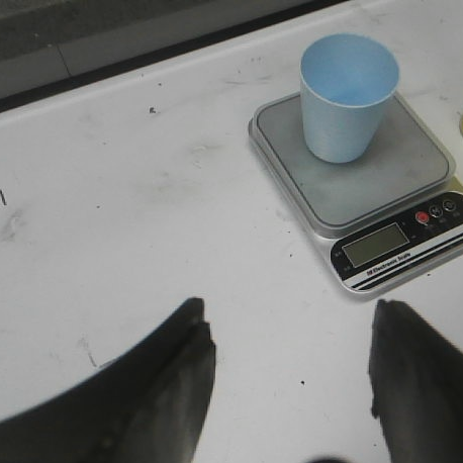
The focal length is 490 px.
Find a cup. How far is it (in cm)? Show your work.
Pixel: (349, 71)
Edges: (349, 33), (349, 161)
Size in the image = 161 - 33 = 128 px
Physical size ≈ 10.0 cm
Depth = focal length · physical size / size in the image = 490 · 10.0 / 128 = 38.3 cm
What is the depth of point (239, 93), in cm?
51.2
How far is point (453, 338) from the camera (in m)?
0.391
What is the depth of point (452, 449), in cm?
7.8
